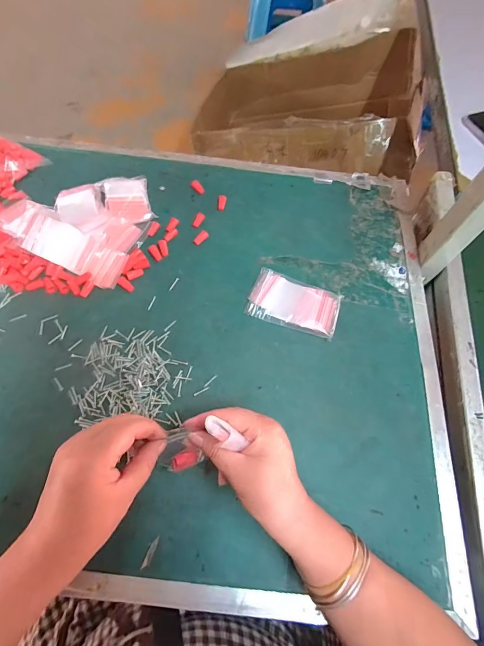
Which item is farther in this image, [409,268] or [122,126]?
[122,126]

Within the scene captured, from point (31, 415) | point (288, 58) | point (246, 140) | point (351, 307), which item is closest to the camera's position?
point (31, 415)

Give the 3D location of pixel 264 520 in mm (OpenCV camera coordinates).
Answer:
(19, 163, 282)

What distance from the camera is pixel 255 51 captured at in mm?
1146

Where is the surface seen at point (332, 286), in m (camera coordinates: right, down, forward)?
(0.127, -0.051, 0.479)

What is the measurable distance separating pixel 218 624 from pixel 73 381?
29.0 centimetres

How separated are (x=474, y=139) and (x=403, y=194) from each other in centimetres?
19.9

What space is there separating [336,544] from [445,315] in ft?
1.10

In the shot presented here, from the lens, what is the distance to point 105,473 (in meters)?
0.25

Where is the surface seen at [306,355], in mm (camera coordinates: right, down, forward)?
(82, 41, 432)

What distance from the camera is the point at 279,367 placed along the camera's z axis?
0.42 meters

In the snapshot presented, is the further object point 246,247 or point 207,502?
point 246,247

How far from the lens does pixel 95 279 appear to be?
455mm

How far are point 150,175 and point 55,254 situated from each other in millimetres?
208

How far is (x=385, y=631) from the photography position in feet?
0.88

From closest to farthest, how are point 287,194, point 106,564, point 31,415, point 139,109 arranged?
point 106,564 < point 31,415 < point 287,194 < point 139,109

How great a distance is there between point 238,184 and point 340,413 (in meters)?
0.38

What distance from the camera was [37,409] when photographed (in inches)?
15.25

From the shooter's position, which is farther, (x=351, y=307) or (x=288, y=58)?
(x=288, y=58)

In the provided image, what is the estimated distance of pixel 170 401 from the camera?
0.40m

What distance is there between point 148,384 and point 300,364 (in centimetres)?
18.6

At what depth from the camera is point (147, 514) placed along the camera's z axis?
34.4cm

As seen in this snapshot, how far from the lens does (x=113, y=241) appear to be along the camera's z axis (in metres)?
0.47
